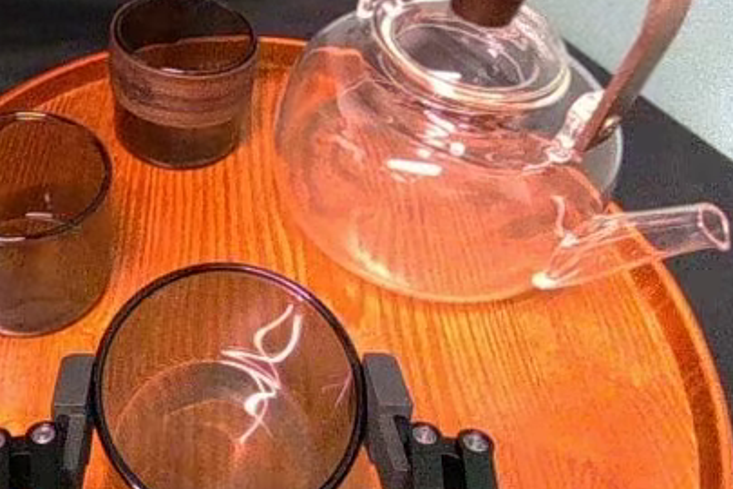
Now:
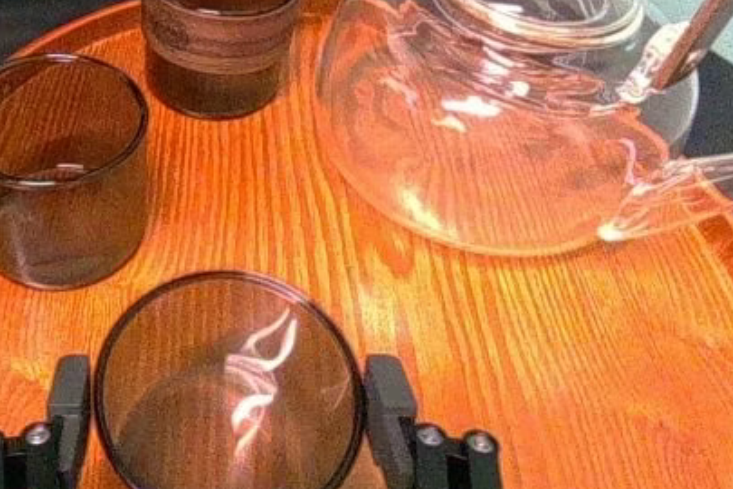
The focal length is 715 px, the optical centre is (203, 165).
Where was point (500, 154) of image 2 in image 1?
[444, 207]
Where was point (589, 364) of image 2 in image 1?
[525, 405]
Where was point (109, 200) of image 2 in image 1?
[76, 247]
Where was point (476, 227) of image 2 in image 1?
[424, 275]
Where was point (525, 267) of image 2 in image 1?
[469, 312]
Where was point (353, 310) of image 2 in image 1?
hidden
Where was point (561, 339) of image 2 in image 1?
[500, 381]
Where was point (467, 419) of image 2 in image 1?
hidden
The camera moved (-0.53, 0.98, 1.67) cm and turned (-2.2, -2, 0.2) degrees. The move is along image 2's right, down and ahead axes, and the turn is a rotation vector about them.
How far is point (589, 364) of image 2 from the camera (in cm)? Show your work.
Match in image 1: (525, 405)
Lens distortion: small
Without the rotation = (525, 405) rotated by (2.2, 2, -0.2) degrees = (552, 377)
Disparity in x = 552 - 589 = -37 px
Pixels from centre = 552 - 203 = 349 px
Depth = (focal length * move right - pixels from centre * move ahead) / disparity = (715 * (-0.53) - 349 * 1.67) / (-37) = (-378.95 - 582.83) / (-37) = -961.78 / (-37) = 26.0 cm
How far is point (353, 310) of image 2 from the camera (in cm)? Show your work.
Match in image 1: hidden, so can't triangulate
Depth: about 26.3 cm
